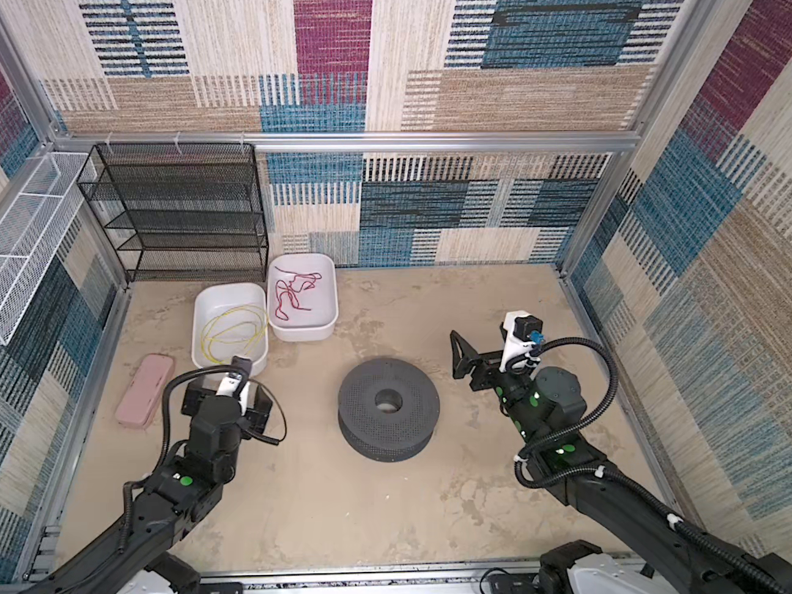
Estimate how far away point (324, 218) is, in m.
1.16
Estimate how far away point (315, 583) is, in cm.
77.4
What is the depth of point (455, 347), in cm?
77.6
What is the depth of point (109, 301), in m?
1.21
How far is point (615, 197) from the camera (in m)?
1.08
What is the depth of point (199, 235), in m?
1.19
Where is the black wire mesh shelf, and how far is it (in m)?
(171, 211), 1.122 m
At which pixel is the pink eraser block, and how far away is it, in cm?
(151, 377), 99.7 cm
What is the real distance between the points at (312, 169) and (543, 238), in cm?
64.2
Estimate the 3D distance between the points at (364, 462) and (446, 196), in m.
0.65
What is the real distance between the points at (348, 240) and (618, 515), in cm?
85.1
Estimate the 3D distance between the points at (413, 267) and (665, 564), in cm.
90.0
